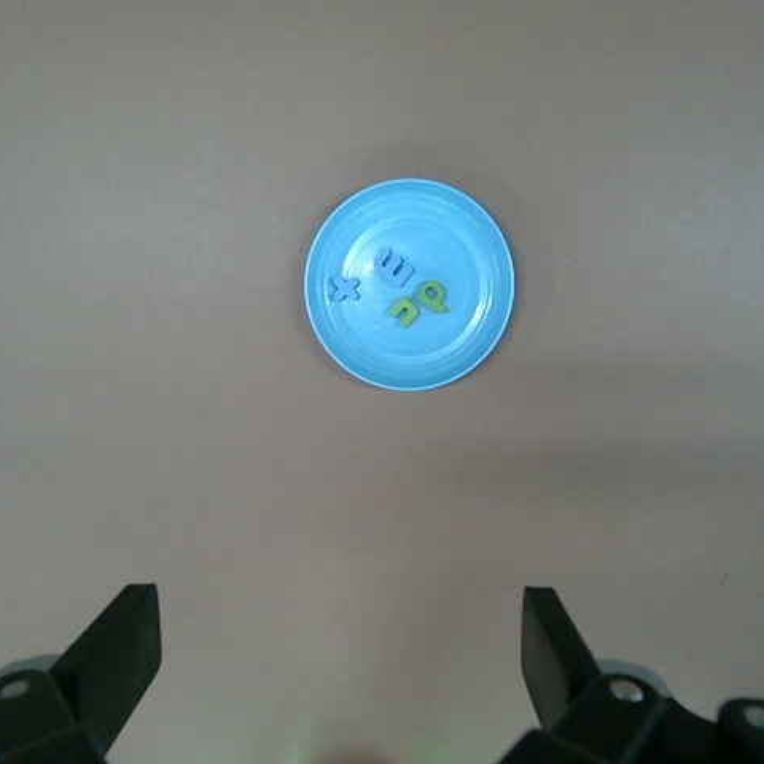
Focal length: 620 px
**Question:** Width of the blue plate please.
A: 20cm
B: 12cm
**Answer:** A

